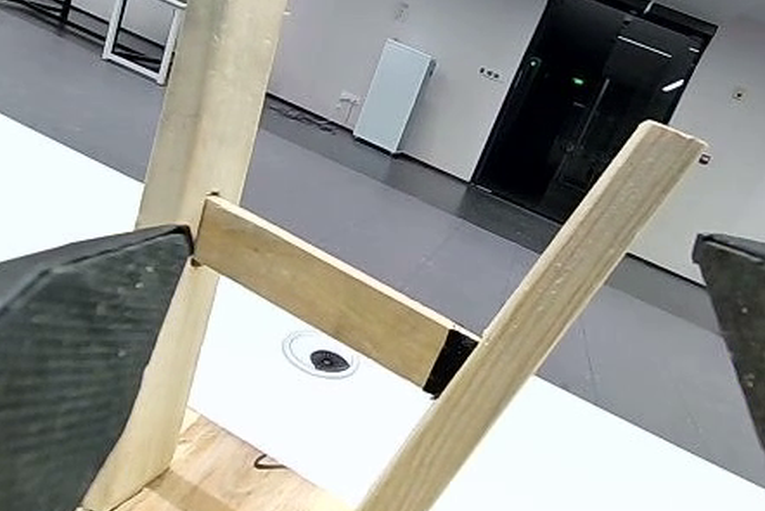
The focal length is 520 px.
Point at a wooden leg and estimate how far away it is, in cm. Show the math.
Location: (585, 250)
Endpoints: (478, 348), (524, 383)
Span in pixels = √((524 - 478)² + (383 - 348)²) = 58 px
Physical span ≈ 1.8 cm
Distance from the camera = focal length × physical span / span in pixels = 520 × 1.8 / 58 = 16.1 cm
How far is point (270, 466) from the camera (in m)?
0.286
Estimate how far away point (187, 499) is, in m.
0.252
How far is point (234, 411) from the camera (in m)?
0.345
